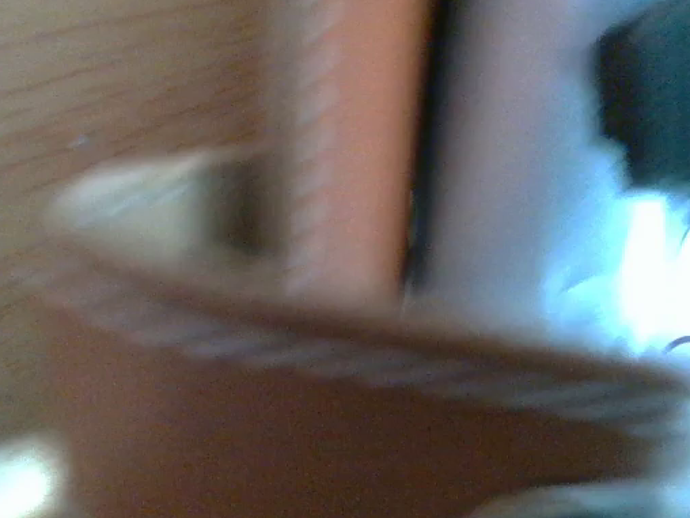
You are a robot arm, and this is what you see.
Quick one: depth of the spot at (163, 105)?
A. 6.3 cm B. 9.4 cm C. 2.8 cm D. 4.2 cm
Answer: A.
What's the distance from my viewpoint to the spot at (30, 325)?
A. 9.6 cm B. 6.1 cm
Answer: B.
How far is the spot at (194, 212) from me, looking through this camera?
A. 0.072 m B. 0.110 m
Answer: A.
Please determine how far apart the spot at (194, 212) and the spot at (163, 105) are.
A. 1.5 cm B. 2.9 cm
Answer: A.
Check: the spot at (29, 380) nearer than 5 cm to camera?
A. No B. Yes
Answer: A.
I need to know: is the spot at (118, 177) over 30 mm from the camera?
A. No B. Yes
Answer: B.
